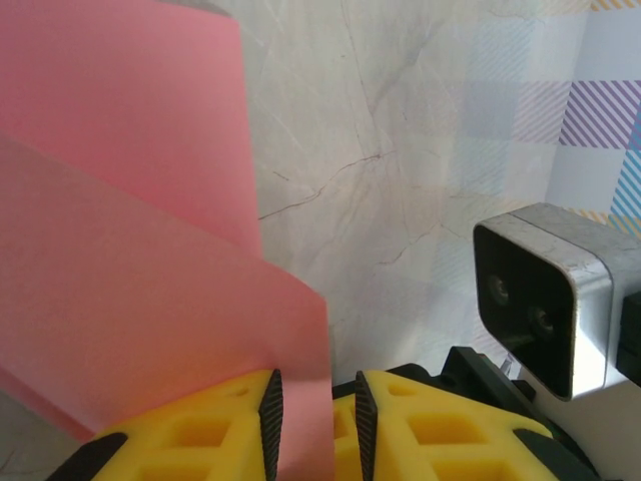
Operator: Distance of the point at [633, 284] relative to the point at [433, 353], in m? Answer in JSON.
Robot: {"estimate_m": 0.187}
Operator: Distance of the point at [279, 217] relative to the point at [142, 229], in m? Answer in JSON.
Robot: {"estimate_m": 0.047}
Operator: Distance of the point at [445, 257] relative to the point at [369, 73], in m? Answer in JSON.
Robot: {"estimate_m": 0.138}
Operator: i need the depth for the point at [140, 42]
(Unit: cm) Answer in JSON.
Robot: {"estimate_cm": 6.7}
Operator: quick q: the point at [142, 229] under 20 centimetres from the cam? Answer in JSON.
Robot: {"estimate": true}
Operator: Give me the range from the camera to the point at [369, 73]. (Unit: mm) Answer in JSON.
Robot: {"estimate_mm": 128}
